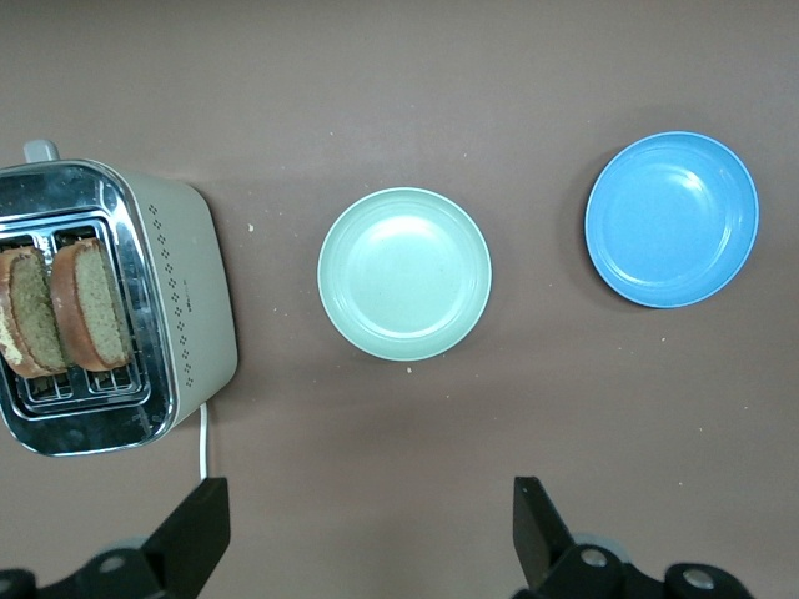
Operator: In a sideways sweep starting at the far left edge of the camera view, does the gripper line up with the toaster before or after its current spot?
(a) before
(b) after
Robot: a
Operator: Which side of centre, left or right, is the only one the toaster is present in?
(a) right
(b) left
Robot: b
